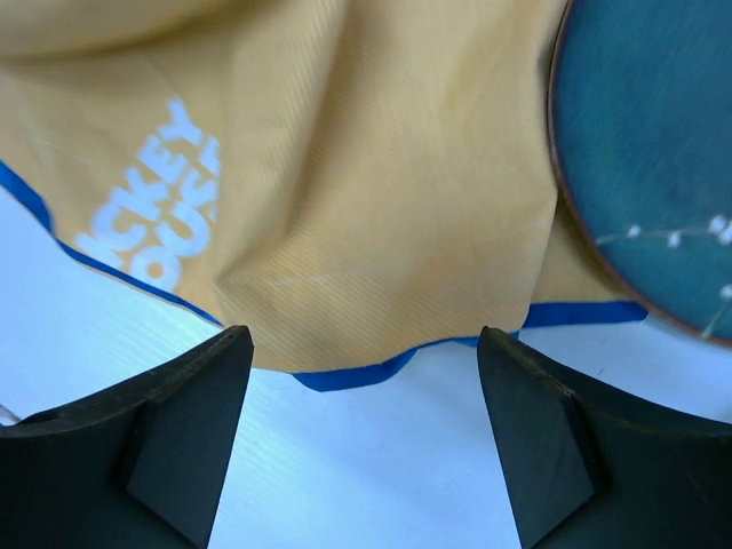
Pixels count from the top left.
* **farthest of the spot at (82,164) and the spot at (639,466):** The spot at (82,164).
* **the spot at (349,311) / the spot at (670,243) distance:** 15.3 cm.
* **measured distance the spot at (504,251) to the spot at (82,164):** 23.1 cm.
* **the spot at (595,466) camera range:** 7.3 cm.
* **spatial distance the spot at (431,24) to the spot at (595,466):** 20.6 cm.
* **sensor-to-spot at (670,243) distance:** 20.3 cm.
